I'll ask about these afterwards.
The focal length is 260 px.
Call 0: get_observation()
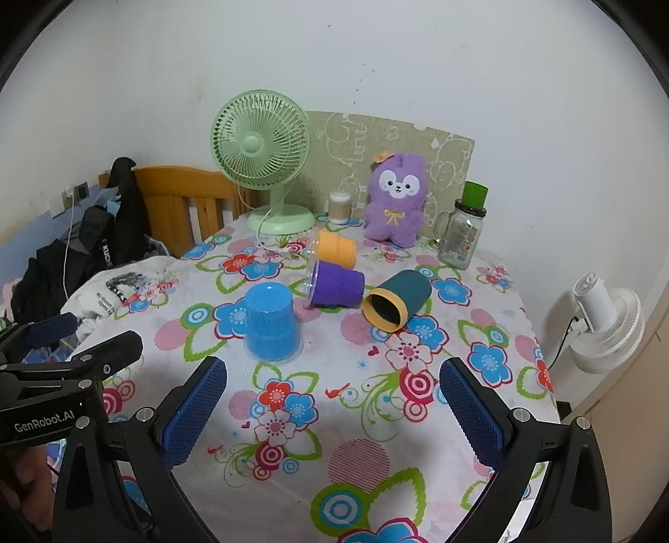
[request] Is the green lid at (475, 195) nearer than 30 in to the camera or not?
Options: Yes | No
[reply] Yes
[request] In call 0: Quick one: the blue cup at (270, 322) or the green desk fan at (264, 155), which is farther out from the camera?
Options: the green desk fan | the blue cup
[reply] the green desk fan
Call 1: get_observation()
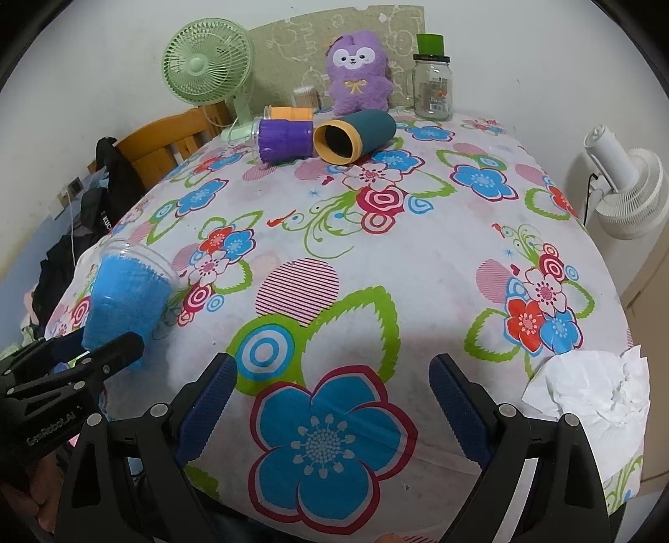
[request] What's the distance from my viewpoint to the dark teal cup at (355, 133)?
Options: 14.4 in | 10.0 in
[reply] 10.0 in
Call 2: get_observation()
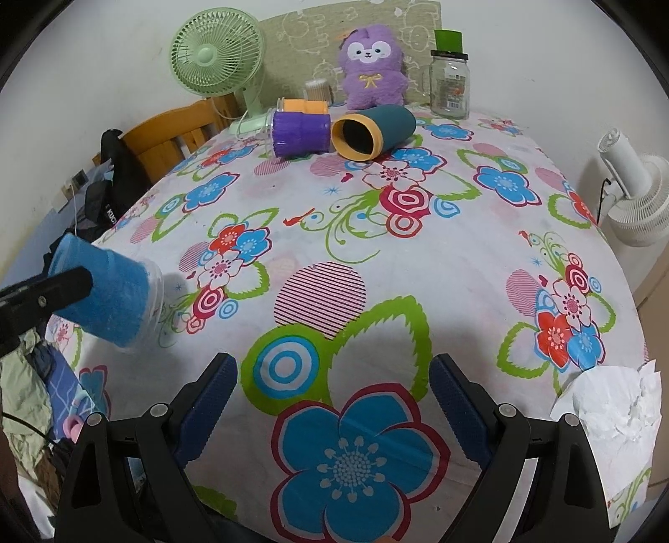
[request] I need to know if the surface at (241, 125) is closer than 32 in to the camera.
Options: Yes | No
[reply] Yes
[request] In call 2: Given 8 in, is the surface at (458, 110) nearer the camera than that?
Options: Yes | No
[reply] No
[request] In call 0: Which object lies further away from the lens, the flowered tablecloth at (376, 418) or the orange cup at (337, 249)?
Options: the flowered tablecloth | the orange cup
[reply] the orange cup
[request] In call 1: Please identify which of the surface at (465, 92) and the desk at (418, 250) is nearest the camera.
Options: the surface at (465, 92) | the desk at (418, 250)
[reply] the desk at (418, 250)
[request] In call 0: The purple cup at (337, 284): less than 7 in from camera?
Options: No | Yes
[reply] No
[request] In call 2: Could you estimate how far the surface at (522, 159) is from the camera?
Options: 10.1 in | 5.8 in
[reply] 10.1 in
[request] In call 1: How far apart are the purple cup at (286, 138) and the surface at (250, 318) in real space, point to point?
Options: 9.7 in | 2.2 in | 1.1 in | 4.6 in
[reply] 9.7 in
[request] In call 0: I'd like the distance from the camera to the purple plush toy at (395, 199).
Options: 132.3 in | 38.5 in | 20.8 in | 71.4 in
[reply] 20.8 in
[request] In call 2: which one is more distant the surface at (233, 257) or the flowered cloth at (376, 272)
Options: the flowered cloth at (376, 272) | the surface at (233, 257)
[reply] the surface at (233, 257)
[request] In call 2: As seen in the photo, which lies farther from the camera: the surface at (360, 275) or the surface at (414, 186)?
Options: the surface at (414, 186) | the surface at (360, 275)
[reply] the surface at (414, 186)
